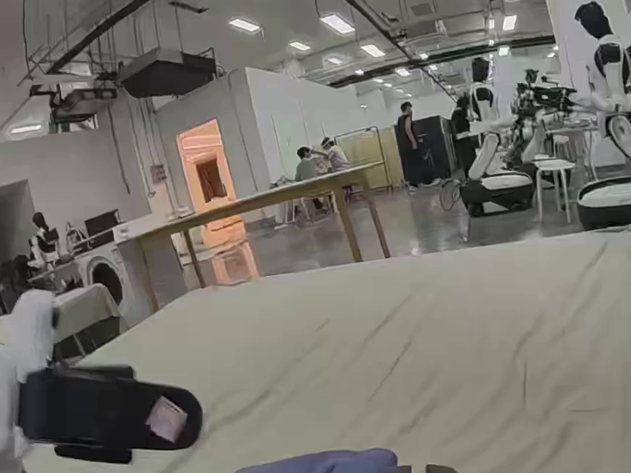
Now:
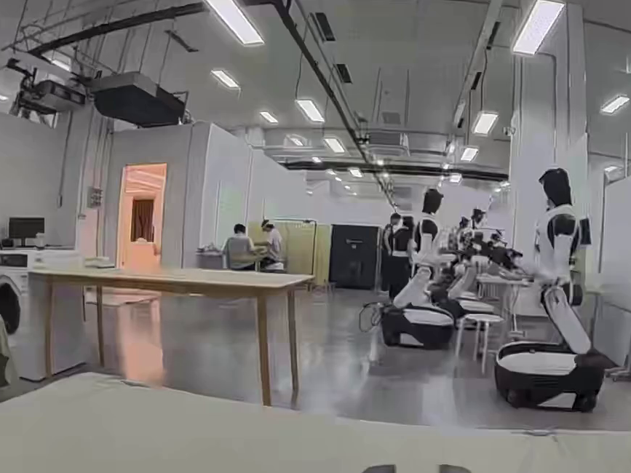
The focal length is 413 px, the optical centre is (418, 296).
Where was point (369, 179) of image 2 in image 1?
[418, 75]
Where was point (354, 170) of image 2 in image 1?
[400, 70]
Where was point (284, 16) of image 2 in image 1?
out of view
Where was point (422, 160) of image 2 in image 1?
[465, 41]
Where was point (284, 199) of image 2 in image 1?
[340, 117]
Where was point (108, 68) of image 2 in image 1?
[127, 57]
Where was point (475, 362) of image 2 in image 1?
[561, 214]
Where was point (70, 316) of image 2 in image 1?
[168, 269]
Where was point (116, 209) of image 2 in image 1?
[182, 176]
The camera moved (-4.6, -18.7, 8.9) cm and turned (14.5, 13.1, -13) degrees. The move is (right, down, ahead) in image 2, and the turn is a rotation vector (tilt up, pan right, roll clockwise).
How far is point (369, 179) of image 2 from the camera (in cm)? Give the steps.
Match in image 1: (418, 75)
Lens distortion: too large to triangulate
Depth by eye ≈ 801.3 cm
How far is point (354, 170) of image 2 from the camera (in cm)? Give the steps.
Match in image 1: (400, 70)
Lens distortion: too large to triangulate
Depth by eye ≈ 797.2 cm
